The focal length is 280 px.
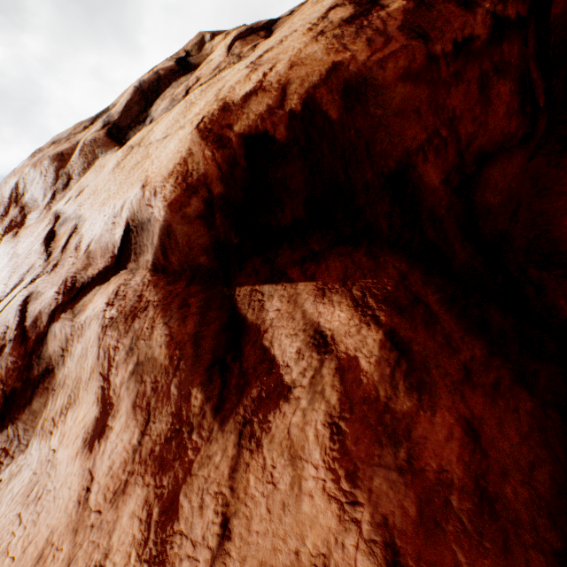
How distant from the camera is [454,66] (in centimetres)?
321

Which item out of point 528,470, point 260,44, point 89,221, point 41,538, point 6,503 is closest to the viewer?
point 528,470

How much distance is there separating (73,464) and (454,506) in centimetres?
314

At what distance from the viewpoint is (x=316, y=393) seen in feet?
7.31

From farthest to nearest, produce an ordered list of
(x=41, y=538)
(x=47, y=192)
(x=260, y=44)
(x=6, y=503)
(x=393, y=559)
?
(x=47, y=192)
(x=260, y=44)
(x=6, y=503)
(x=41, y=538)
(x=393, y=559)

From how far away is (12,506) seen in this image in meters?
2.78

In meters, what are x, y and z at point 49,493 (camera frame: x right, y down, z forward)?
(-2.24, 2.00, 2.71)

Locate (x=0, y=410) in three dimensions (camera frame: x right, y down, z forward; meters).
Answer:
(-3.56, 1.60, 3.57)

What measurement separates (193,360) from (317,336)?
1156 mm

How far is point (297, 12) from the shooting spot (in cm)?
648

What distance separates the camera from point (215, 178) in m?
3.31

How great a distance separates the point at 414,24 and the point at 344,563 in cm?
500

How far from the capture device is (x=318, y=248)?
3340 mm

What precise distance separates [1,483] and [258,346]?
129 inches

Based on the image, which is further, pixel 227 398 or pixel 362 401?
pixel 227 398

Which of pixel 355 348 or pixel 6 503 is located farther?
pixel 6 503

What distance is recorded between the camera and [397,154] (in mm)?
3256

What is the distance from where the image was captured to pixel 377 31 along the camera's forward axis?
3.31m

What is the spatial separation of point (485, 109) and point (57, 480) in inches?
235

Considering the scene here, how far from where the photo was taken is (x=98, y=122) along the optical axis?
26.8ft

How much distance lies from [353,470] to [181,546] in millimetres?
1260

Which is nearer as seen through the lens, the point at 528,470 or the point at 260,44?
the point at 528,470

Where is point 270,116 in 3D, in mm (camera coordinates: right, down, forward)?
(-147, -1910, 3242)
